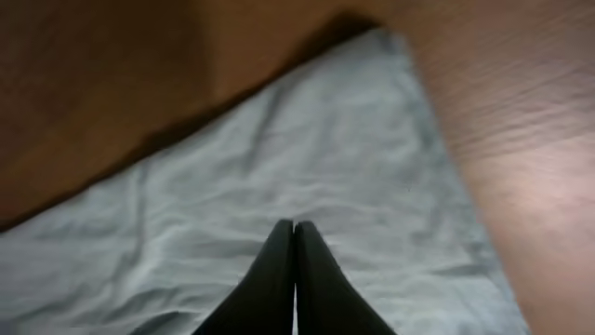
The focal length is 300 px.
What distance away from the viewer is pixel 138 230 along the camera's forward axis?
20.0 centimetres

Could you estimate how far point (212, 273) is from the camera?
0.202m

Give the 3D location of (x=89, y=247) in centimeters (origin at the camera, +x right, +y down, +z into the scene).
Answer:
(-14.8, 5.8, 21.6)

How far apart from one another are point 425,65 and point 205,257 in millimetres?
170

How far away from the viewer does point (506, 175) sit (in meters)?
0.148

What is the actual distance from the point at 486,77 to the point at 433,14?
3.6 cm

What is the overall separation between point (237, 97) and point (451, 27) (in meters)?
0.100

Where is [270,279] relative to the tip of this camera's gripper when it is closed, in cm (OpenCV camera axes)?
(-0.5, -1.2, -3.3)

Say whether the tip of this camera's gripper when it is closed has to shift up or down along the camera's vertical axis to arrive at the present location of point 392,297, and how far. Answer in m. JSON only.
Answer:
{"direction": "down", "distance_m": 0.048}

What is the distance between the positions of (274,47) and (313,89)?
1.03 inches

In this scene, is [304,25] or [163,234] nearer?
[304,25]

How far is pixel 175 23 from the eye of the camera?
0.461 ft

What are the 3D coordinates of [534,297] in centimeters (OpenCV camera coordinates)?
(14.2, 7.8, 17.8)

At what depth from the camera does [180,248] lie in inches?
7.89

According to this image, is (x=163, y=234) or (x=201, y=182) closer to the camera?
(x=201, y=182)

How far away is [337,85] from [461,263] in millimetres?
126

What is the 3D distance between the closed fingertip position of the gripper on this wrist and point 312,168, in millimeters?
73

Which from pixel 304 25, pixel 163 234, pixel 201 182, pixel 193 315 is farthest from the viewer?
pixel 193 315

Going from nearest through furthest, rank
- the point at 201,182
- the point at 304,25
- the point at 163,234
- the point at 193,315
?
the point at 304,25
the point at 201,182
the point at 163,234
the point at 193,315

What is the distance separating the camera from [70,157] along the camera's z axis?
0.612 feet

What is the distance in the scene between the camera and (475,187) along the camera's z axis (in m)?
0.153

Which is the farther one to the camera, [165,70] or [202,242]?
[202,242]

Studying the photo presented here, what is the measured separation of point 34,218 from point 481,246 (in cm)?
29.3

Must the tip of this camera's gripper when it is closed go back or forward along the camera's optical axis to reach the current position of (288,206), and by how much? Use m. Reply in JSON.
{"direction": "forward", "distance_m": 0.077}

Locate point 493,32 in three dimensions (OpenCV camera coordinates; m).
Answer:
(0.081, -0.055, 0.122)

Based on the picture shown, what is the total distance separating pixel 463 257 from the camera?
172 millimetres

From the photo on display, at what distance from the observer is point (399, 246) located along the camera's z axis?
175 mm
